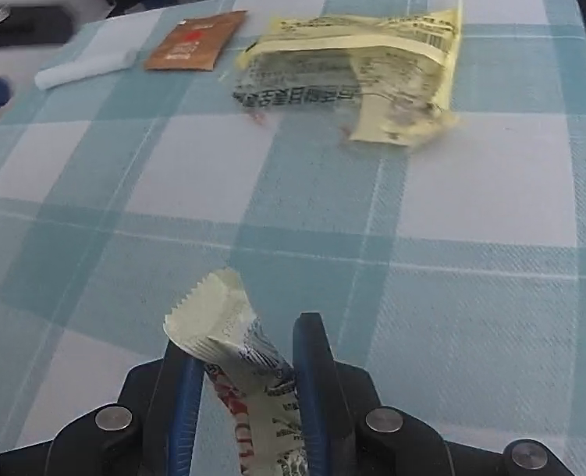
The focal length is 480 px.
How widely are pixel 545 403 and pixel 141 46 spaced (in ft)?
1.15

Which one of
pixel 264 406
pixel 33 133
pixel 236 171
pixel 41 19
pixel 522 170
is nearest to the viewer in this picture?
pixel 264 406

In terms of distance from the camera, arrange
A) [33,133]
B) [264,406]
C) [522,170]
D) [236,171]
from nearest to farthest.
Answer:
[264,406] < [522,170] < [236,171] < [33,133]

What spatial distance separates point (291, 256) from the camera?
20.1 cm

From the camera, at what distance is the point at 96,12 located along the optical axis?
1212 mm

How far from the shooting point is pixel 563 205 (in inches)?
6.69

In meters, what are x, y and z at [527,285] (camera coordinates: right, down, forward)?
(0.086, 0.018, 0.160)

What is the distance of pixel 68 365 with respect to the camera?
204mm

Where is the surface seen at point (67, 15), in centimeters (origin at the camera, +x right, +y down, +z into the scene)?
(-8.4, -8.3, 15.2)

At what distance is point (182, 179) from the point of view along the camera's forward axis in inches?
9.67

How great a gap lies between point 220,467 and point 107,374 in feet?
0.23

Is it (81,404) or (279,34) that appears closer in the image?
(81,404)

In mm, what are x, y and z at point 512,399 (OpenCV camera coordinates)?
(73, 54, 141)

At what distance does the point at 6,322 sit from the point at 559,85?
315 mm

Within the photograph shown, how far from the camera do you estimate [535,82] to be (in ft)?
0.68

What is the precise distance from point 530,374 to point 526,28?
189 millimetres

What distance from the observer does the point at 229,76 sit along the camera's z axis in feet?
0.93

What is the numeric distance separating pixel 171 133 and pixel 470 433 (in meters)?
0.22

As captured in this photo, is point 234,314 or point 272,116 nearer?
point 234,314

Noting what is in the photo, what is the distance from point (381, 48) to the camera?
8.66 inches

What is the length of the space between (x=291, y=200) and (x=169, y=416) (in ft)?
0.48

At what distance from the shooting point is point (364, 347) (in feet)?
0.56

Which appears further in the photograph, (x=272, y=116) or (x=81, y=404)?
(x=272, y=116)
